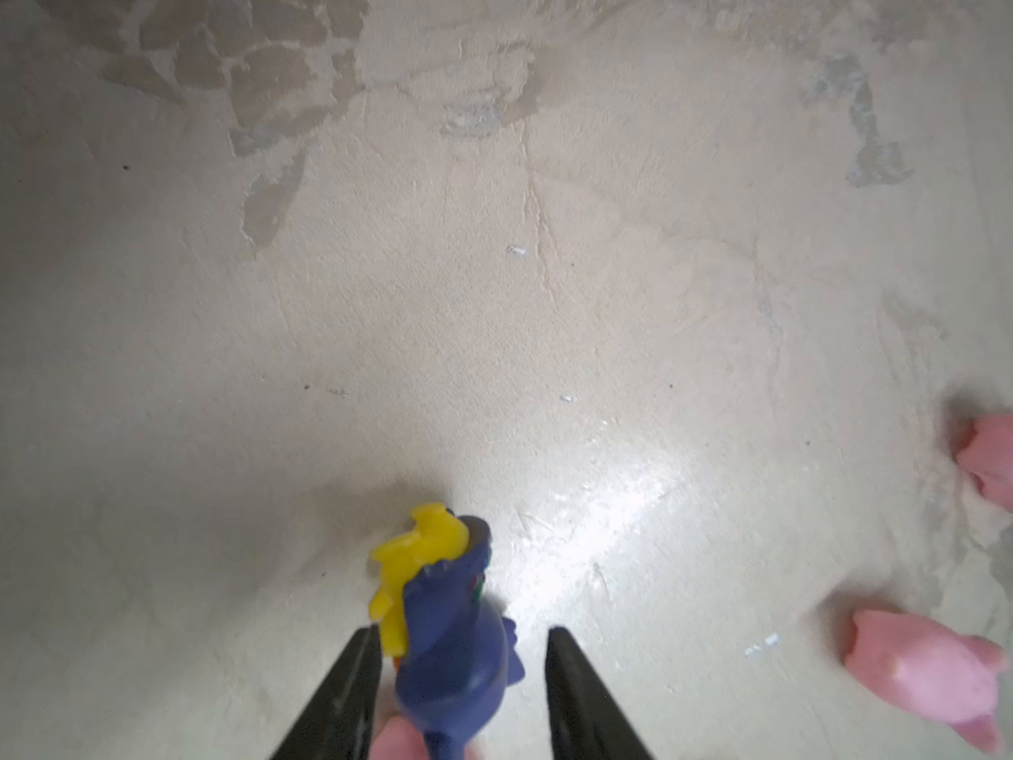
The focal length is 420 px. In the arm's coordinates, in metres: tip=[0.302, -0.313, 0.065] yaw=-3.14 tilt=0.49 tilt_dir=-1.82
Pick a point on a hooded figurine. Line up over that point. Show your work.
Hooded figurine: pixel (445, 657)
Spot straight below the gripper: (451, 576)
Gap right in the picture ≈ -0.002 m
Gap up in the picture ≈ -0.017 m
Picture right, in the arm's axes = (cos(yaw), sin(yaw)) = (cos(-3.14), sin(-3.14)) = (-1.000, -0.002)
Picture up, in the arm's axes = (-sin(yaw), cos(yaw)) = (0.002, -1.000)
Move = gap right · picture right + gap up · picture up = -0.002 · (-1.000, -0.002) + (-0.017) · (0.002, -1.000) = (0.002, 0.017) m
Goal = tip + move = (0.302, -0.313) + (0.002, 0.017) = (0.304, -0.296) m
Distance to move = √(0.002² + 0.017²) = 0.017 m
Already lined up (within 0.02 m)? 0.017 < 0.02, so yes
